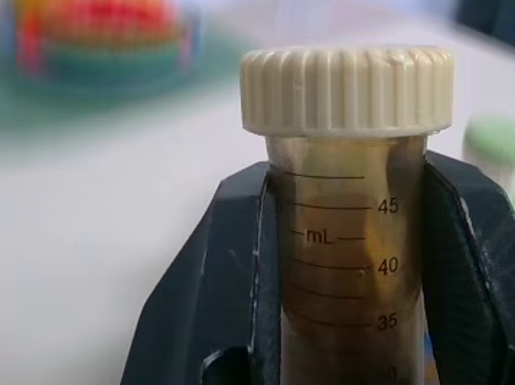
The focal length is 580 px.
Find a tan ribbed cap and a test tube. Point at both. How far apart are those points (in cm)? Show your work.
Tan ribbed cap: pixel (300, 91), depth ≈ 8.3 cm
Test tube: pixel (345, 117), depth ≈ 8.1 cm
Offset across the image ≈ 0.7 cm
Depth offset = 8.3 - 8.1 = 0.2 cm
Straight-line distance = √(offset across the image² + depth offset²) = √(0.7² + 0.2²) = 0.7 cm
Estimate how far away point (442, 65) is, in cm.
8.5
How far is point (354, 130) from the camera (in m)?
0.082
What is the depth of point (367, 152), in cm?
8.4
